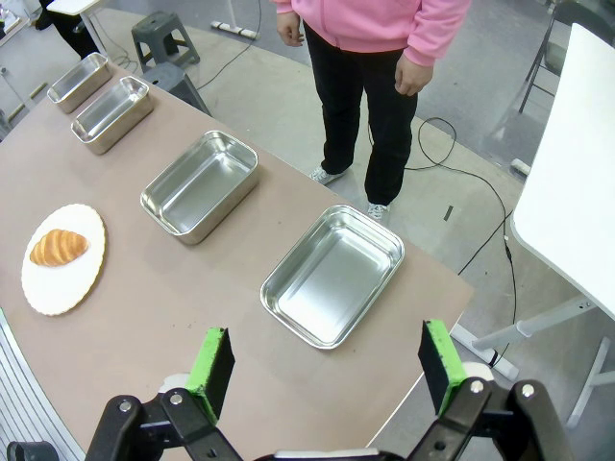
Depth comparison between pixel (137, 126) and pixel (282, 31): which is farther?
pixel (282, 31)

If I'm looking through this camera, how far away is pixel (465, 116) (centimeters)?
about 179.9 cm

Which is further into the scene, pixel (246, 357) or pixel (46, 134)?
pixel (46, 134)

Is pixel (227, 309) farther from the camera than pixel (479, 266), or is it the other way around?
pixel (479, 266)

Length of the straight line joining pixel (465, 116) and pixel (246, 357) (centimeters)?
about 189.0 cm

